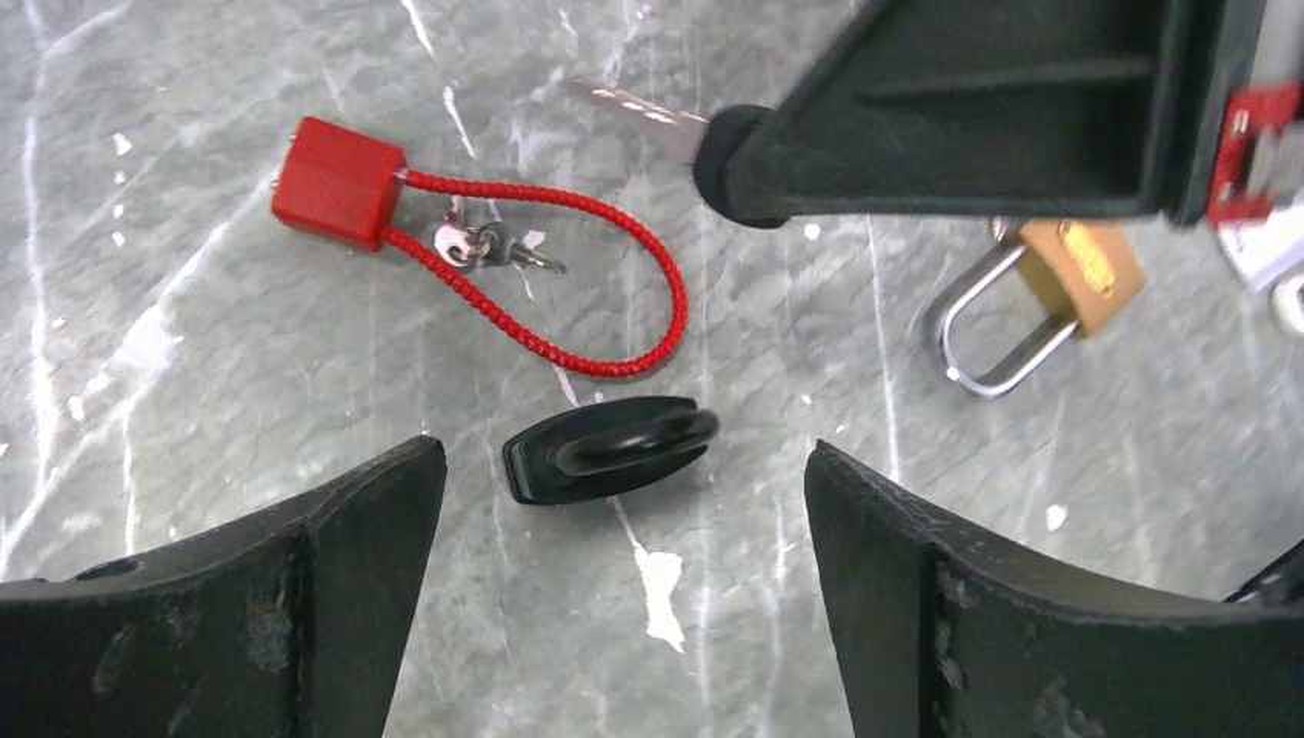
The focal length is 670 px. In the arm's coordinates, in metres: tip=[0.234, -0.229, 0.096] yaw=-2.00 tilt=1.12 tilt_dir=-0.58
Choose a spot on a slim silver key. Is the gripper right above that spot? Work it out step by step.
Slim silver key: at (500, 245)
Where the gripper would land: (596, 459)
Error right in the image ≈ -0.025 m
Error up in the image ≈ 0.076 m
Image right, in the arm's axes = (cos(yaw), sin(yaw)) = (cos(-2.00), sin(-2.00)) = (-0.416, -0.909)
Image up, in the arm's axes = (-sin(yaw), cos(yaw)) = (0.909, -0.416)
Move = error right · image right + error up · image up = -0.025 · (-0.416, -0.909) + 0.076 · (0.909, -0.416) = (0.079, -0.009) m
Target = tip + move = (0.234, -0.229) + (0.079, -0.009) = (0.313, -0.238) m
Distance to move = √(0.079² + (-0.009)²) = 0.080 m
Lined up (within 0.02 m)? 0.080 ≥ 0.02, so no
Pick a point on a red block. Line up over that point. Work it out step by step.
Red block: at (337, 185)
Where the gripper would land: (596, 459)
Error right in the image ≈ -0.076 m
Error up in the image ≈ 0.083 m
Image right, in the arm's axes = (cos(yaw), sin(yaw)) = (cos(-2.00), sin(-2.00)) = (-0.416, -0.909)
Image up, in the arm's axes = (-sin(yaw), cos(yaw)) = (0.909, -0.416)
Move = error right · image right + error up · image up = -0.076 · (-0.416, -0.909) + 0.083 · (0.909, -0.416) = (0.107, 0.035) m
Target = tip + move = (0.234, -0.229) + (0.107, 0.035) = (0.341, -0.194) m
Distance to move = √(0.107² + 0.035²) = 0.113 m
Already lined up (within 0.02 m)? 0.113 ≥ 0.02, so no
